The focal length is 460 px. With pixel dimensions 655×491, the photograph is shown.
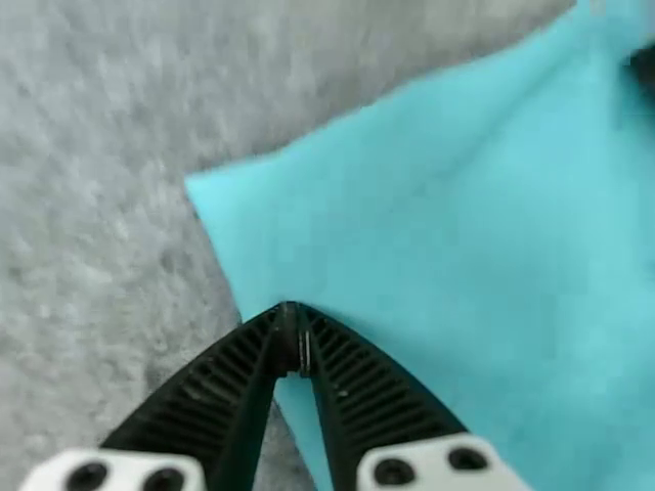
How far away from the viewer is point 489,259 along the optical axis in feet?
0.465

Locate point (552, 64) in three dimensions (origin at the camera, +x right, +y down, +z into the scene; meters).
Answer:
(0.075, -0.056, 0.148)

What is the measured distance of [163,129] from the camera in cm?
12.6

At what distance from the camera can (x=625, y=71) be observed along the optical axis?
6.00 inches

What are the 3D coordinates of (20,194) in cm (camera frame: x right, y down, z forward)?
(-7.5, -1.2, 12.0)

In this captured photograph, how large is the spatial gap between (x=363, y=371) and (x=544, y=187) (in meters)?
0.089

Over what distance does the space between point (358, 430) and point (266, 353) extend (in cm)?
3.1

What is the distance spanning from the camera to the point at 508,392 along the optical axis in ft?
0.458

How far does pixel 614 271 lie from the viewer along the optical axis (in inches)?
5.70

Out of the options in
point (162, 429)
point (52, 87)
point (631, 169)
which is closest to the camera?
point (162, 429)

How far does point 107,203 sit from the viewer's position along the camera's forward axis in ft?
0.406

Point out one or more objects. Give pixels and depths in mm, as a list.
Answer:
- teal shirt (461, 226): 144 mm

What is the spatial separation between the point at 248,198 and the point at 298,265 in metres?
0.024

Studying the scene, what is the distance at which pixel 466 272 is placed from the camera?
141mm

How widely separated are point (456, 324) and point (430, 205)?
0.121 ft

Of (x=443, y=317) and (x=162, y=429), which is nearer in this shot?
(x=162, y=429)

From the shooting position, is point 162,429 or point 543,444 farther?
point 543,444

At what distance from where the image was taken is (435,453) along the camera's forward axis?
76 mm
